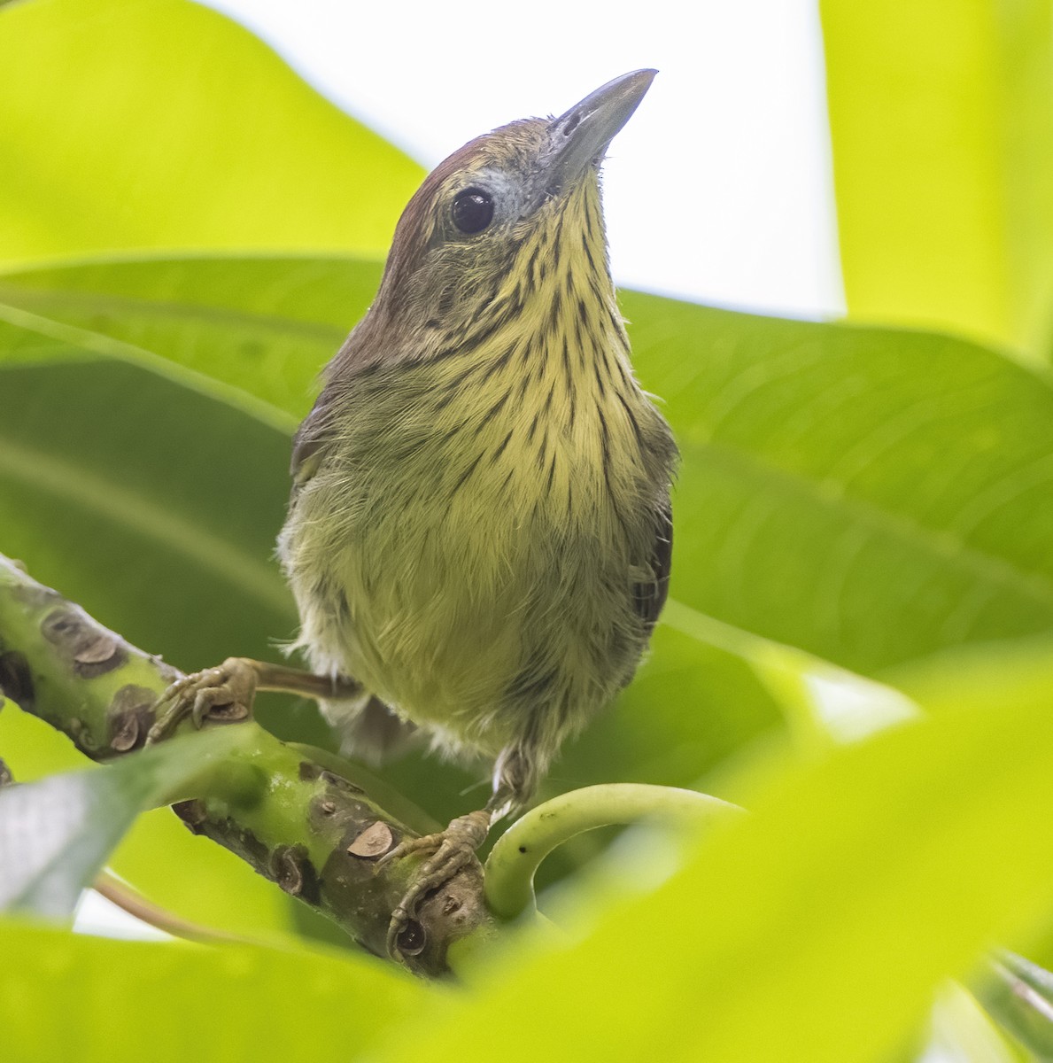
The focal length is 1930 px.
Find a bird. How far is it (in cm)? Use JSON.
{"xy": [479, 484], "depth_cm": 25.0}
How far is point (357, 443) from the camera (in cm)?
26.1
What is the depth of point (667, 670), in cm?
25.1
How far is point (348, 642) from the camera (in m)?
0.271
